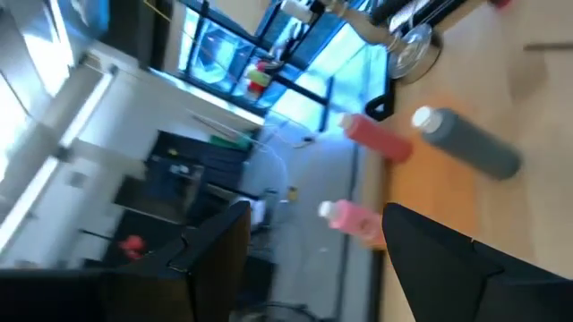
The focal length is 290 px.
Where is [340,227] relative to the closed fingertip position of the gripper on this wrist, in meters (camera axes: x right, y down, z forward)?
(0.073, 0.084, 0.358)

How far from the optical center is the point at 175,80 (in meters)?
4.526

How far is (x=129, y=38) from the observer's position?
3.924 meters

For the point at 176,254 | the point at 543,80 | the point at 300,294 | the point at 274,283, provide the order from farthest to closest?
the point at 274,283 > the point at 300,294 > the point at 543,80 > the point at 176,254

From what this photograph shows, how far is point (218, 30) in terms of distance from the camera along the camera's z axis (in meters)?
4.074

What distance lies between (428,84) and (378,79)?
79.47 inches

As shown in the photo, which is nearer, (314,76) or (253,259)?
(253,259)

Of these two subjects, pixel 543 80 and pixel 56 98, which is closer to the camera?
pixel 543 80

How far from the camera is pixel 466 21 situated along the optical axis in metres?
0.576

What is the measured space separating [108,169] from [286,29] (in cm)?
274.1

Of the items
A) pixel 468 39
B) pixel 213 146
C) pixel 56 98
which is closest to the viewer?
pixel 468 39

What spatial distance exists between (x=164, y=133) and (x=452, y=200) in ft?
13.106

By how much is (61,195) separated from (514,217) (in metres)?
4.090

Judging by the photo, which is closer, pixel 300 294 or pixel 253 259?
pixel 300 294

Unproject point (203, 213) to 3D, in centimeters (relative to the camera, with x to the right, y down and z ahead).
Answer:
(-96.5, 55.7, 327.2)

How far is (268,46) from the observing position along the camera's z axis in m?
4.199

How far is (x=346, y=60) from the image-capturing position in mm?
3266

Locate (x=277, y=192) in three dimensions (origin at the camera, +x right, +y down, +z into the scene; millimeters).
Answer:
(-148, 353, 3576)

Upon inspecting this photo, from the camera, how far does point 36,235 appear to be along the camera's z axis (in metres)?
3.063

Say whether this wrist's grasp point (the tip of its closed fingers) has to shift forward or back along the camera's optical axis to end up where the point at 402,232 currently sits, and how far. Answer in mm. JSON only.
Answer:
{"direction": "back", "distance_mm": 19}

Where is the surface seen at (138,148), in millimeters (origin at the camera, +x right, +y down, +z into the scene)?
(-2028, -216, 3880)

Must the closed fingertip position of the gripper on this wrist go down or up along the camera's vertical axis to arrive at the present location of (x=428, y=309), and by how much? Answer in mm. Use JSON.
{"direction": "down", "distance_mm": 20}

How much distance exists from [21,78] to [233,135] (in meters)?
2.686

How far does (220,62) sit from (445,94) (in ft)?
14.174

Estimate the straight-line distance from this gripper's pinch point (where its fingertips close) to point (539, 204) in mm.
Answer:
380

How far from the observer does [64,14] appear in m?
2.768

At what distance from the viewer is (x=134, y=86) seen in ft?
13.638
